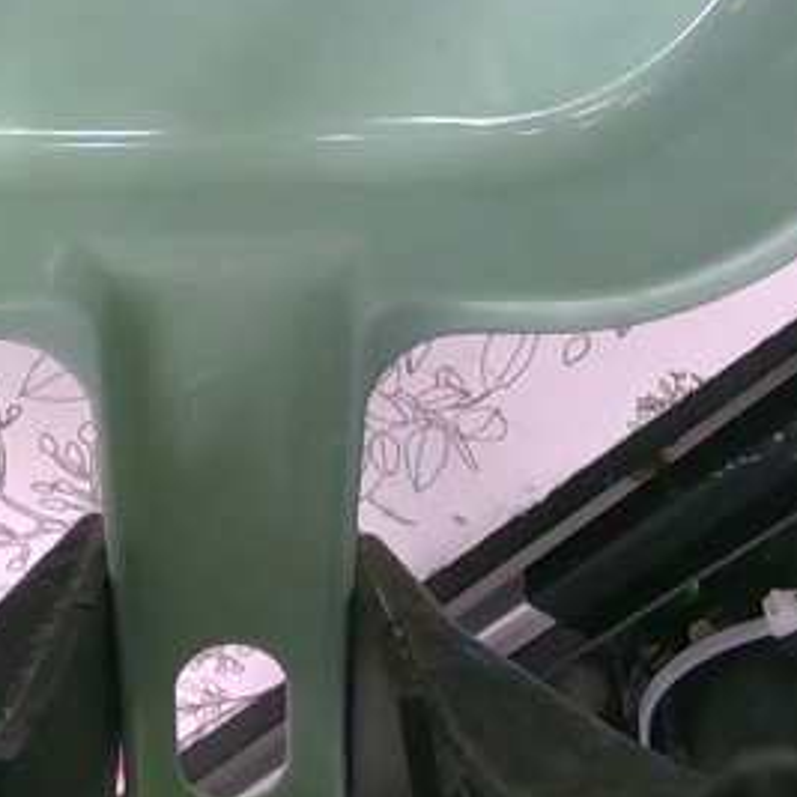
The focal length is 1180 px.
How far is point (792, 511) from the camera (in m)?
0.220
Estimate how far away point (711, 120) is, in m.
0.127
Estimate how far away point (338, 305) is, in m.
0.110
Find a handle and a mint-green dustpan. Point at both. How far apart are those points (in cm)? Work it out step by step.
Handle: pixel (225, 380), depth ≈ 11.4 cm
Mint-green dustpan: pixel (219, 40), depth ≈ 13.4 cm
Difference in the image plane ≈ 3.9 cm
Depth difference = 13.4 − 11.4 = 2.0 cm
Total distance = √(difference in the image plane² + depth difference²) = √(3.9² + 2.0²) = 4.4 cm
